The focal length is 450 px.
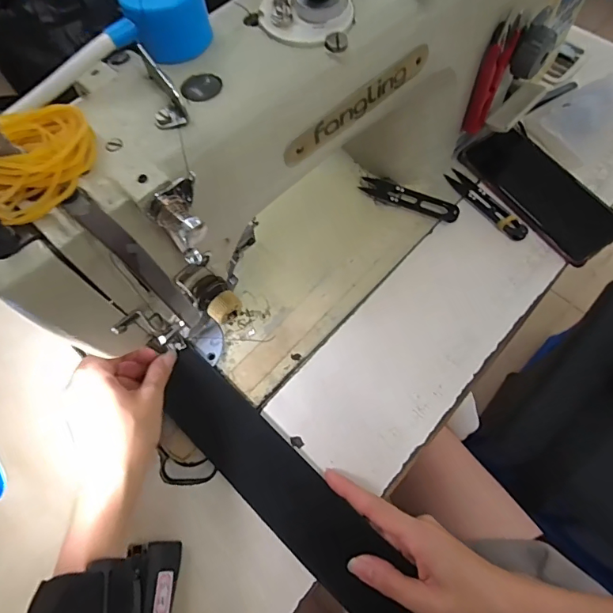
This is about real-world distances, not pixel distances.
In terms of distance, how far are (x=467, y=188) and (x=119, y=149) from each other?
35.5 cm

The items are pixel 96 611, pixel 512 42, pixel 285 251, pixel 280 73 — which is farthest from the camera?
pixel 285 251

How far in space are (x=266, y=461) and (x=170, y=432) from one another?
0.082 m

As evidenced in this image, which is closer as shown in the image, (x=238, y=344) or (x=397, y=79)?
(x=397, y=79)

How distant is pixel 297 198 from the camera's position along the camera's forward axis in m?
0.454

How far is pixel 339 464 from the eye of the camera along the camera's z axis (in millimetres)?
367

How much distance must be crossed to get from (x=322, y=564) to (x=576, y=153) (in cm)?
43.8

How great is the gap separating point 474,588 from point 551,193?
0.385 meters

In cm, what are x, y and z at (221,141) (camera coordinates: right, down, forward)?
(-4.2, -8.2, 22.0)

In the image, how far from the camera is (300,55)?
23.1 cm

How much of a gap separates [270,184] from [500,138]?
354 mm

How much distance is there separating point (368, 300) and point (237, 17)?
0.250m

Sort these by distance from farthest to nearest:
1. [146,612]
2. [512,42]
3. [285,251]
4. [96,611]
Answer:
1. [285,251]
2. [512,42]
3. [146,612]
4. [96,611]

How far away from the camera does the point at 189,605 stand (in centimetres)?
34.3

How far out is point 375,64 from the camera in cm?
25.4

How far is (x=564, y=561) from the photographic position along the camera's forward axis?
0.461 m

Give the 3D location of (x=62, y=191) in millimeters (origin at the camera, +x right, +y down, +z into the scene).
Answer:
(-107, -51, 197)

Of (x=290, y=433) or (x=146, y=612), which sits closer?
(x=146, y=612)

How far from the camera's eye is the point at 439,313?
412mm

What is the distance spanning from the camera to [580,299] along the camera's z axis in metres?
1.193

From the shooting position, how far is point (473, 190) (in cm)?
45.5

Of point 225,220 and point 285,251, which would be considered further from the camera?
point 285,251

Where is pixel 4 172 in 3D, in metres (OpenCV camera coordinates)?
(-0.124, -0.055, 0.185)
